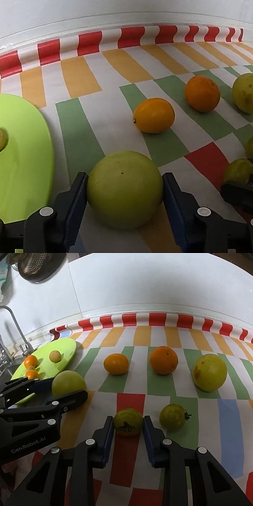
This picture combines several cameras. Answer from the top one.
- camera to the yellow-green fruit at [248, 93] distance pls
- About 173 millimeters.
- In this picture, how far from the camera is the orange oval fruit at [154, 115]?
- About 158 millimeters.
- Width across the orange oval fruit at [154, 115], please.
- About 39 millimeters.
